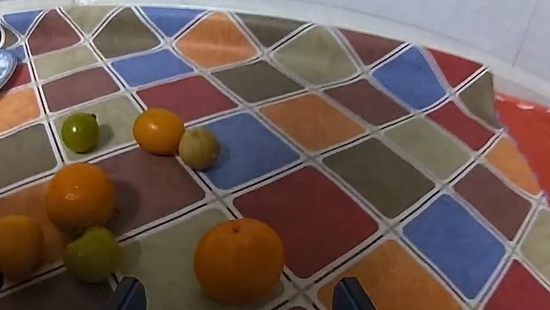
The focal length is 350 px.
[request] How much jaw opening does the small pale yellow fruit at column 200, row 146 require? I need it in centimetres. Use a full sentence.
[reply] In reality, the small pale yellow fruit at column 200, row 146 is 2.5 cm wide.
[request] Work out how far the multicoloured diamond-pattern cloth at column 370, row 148 is from the camera's viewpoint. I need it in centimetres. Use a full sentence.
[reply] The distance from the camera to the multicoloured diamond-pattern cloth at column 370, row 148 is 26.0 cm.
[request] How far does the small green fruit at column 80, row 128 lie from the point of view of this shot? I need it in centimetres. Use a full sentence.
[reply] From the look of it, the small green fruit at column 80, row 128 is 22.1 cm from the camera.
